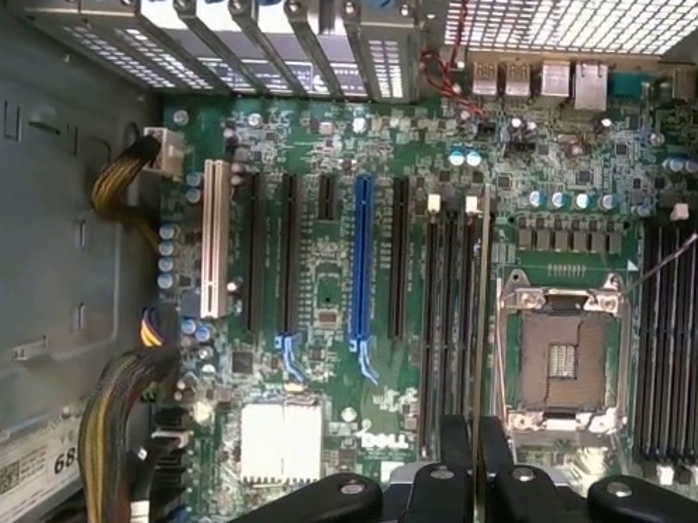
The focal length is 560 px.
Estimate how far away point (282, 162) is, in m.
0.314
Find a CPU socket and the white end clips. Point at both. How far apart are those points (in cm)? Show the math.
CPU socket: pixel (559, 354), depth ≈ 31.8 cm
White end clips: pixel (473, 204), depth ≈ 29.8 cm
Gap in the image plane ≈ 9.8 cm
Depth gap = 31.8 - 29.8 = 2.0 cm
Distance = sqrt(gap in the image plane^2 + depth gap^2) = sqrt(9.8^2 + 2.0^2) = 10.0 cm
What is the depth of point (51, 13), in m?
0.203
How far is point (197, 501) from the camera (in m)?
0.317
